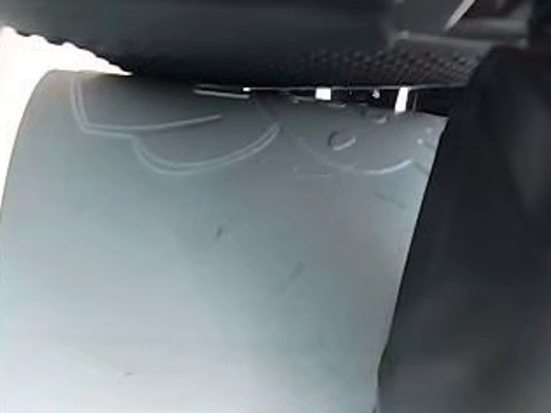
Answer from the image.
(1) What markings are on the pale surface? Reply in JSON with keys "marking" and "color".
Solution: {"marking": "curved outlines", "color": "whitish"}
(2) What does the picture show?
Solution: A close, blurry view of a smooth pale grey-blue surface with curved light lines near its top, framed by dark black parts above and to the right.
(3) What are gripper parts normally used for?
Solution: They are used for grasping and holding objects.
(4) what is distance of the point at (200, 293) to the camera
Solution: About 3.0 inches
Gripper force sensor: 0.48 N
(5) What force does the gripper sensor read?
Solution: 0.48 N
